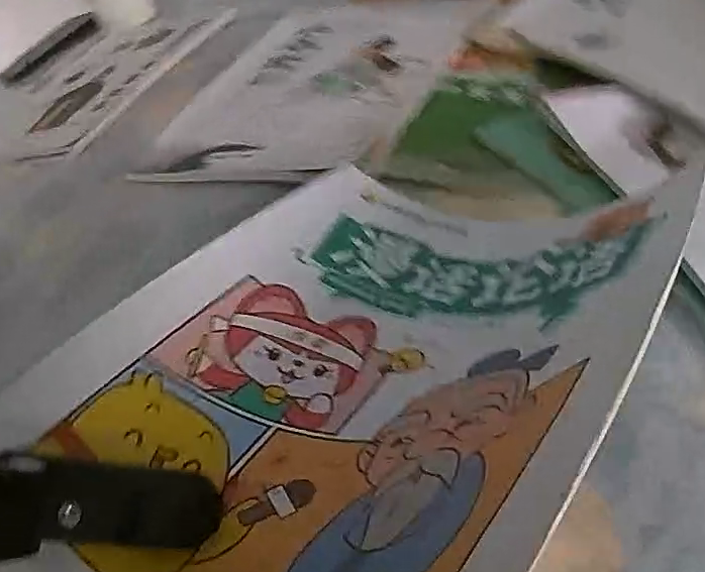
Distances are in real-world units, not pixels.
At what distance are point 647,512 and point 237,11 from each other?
55.4 cm

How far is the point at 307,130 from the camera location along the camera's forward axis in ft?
1.040

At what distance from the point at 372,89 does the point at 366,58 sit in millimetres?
47

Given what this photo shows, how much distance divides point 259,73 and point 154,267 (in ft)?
0.564

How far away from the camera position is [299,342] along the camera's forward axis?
184 mm

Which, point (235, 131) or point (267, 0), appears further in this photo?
point (267, 0)

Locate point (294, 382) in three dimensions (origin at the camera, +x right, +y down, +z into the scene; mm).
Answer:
(-16, 27, 171)

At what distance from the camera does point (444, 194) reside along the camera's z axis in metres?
0.272

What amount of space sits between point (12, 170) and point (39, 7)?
4.888ft

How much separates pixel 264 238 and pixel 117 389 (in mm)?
83

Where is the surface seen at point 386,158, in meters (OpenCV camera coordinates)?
(0.016, -0.061, 0.291)

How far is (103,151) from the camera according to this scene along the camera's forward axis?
0.406 m

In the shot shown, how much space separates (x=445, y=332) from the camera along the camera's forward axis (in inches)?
6.95

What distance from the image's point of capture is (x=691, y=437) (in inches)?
6.71

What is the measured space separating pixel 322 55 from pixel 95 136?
0.174 meters

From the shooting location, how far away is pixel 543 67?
0.322 m

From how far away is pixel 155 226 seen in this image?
1.051ft

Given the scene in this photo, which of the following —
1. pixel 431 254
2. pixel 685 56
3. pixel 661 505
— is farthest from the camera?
pixel 685 56

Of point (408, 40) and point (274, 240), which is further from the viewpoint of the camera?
point (408, 40)

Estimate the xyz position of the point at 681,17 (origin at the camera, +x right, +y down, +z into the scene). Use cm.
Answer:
(20.1, -18.2, 32.9)

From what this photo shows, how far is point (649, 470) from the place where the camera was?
0.167 m

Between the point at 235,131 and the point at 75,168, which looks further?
the point at 75,168

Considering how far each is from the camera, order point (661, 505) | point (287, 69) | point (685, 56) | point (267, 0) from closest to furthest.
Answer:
1. point (661, 505)
2. point (685, 56)
3. point (287, 69)
4. point (267, 0)
